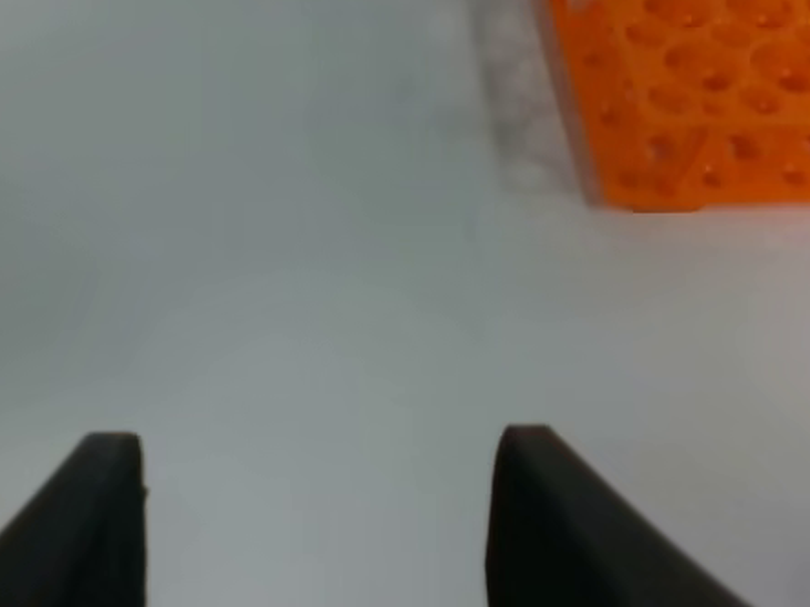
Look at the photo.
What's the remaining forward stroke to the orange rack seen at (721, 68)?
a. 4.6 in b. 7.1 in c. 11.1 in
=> c
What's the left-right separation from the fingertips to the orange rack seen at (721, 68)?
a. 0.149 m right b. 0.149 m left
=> a
